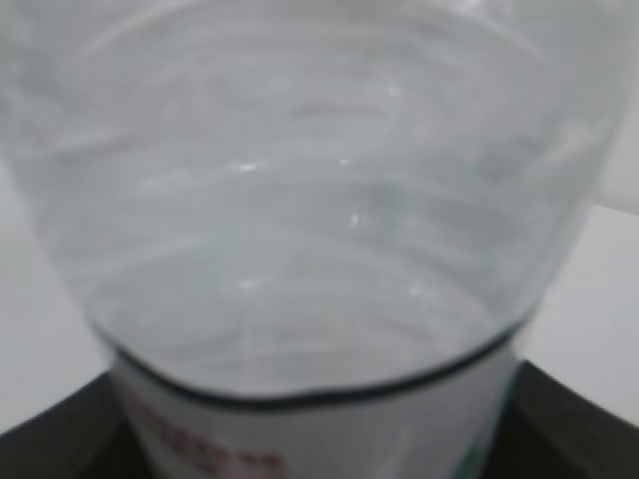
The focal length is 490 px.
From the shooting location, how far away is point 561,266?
1.102ft

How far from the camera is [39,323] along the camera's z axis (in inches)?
10.96

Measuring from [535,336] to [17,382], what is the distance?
27.9 cm

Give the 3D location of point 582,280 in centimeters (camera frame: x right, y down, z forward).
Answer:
(17.2, 3.9, 32.6)

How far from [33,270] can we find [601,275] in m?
0.37

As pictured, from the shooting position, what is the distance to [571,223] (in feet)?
1.18

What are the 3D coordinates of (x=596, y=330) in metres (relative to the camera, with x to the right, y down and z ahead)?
(0.162, 0.064, 0.291)

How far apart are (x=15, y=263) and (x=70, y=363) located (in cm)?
10.2

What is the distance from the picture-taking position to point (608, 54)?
1.174 ft

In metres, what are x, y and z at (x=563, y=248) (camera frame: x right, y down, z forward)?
(0.169, 0.019, 0.345)

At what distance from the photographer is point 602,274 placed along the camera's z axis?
33.2 cm

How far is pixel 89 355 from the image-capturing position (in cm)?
26.2

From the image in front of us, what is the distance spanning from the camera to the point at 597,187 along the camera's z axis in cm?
40.3

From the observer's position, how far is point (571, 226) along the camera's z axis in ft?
1.18

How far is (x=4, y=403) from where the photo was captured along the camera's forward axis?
0.24 meters
